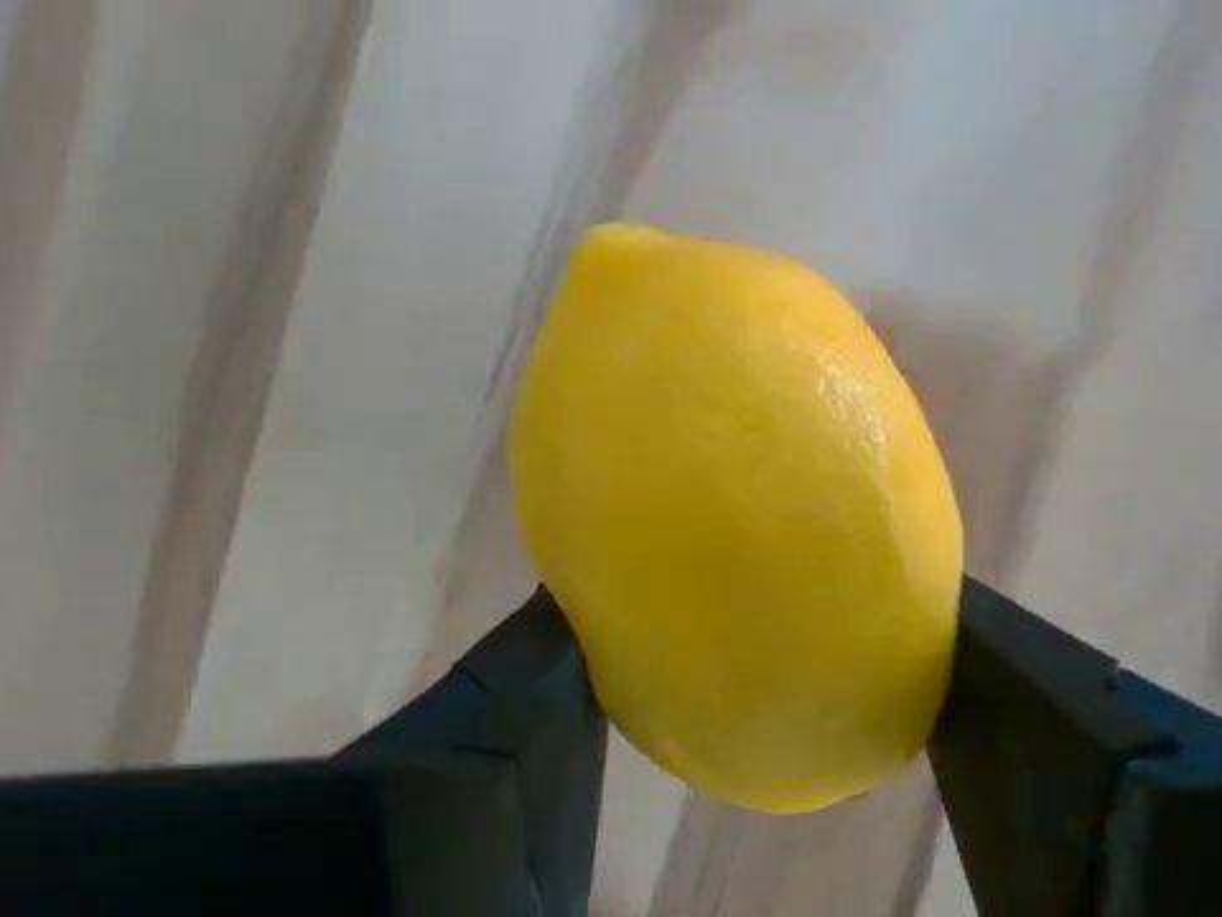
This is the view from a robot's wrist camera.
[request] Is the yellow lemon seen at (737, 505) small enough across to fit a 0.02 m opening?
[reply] Nope.
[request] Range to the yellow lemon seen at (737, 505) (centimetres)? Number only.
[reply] 7.7
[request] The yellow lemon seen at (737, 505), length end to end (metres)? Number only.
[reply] 0.066
